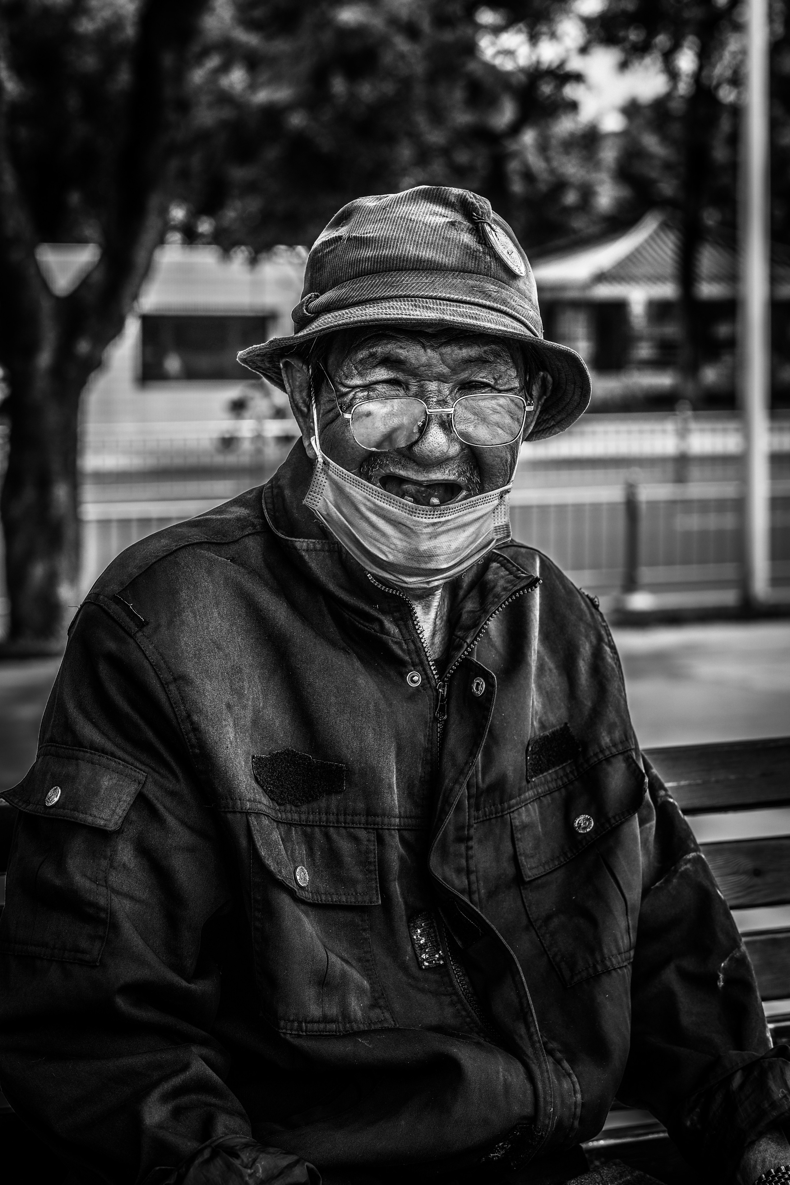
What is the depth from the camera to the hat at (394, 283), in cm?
208.0
